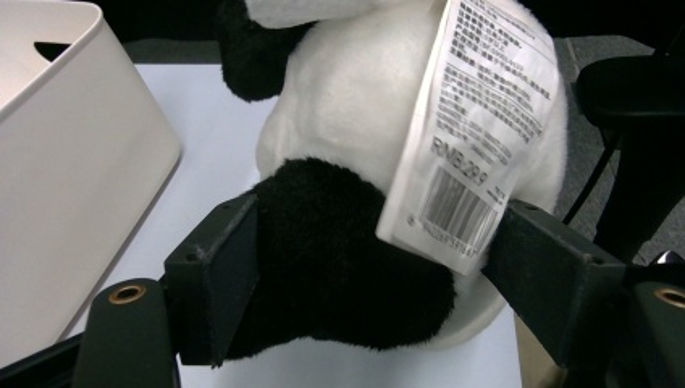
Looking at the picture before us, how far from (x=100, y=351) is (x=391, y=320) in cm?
9.1

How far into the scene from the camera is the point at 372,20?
10.8 centimetres

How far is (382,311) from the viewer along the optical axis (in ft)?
0.392

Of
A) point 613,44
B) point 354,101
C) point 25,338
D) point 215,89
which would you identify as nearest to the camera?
point 354,101

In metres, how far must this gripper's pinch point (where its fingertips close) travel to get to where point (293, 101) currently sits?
0.049

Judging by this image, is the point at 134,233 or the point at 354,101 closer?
the point at 354,101

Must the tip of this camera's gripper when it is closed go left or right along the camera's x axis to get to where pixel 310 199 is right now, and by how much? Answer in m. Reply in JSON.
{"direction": "left", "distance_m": 0.020}

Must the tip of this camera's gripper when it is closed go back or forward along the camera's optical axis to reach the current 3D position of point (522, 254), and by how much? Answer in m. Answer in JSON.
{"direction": "back", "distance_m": 0.025}

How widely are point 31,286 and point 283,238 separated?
0.781ft

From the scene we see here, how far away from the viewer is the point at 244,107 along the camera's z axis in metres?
0.400

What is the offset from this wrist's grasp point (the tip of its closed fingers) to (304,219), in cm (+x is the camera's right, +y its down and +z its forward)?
(-2.2, 0.1, 0.0)

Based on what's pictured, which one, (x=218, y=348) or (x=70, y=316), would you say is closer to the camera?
(x=218, y=348)

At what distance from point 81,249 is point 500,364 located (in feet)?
1.024

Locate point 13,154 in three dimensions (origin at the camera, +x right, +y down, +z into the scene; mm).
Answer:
(-196, -24, 208)

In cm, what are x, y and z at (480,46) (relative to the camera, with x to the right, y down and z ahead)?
(4.1, -4.4, 10.3)

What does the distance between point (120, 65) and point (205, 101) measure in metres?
0.146

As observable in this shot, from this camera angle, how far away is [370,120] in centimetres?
10.4

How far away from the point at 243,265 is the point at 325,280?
3.9 cm

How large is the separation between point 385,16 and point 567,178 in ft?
4.018

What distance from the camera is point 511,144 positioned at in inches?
4.12

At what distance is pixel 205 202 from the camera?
33.0cm

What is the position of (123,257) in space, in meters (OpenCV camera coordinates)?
(-0.192, 0.056, 0.305)

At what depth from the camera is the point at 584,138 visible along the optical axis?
3.914 ft

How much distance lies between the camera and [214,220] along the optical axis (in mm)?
81

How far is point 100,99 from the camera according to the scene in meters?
0.258

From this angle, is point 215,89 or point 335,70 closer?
point 335,70

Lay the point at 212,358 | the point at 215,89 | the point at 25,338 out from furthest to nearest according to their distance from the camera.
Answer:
the point at 215,89
the point at 25,338
the point at 212,358
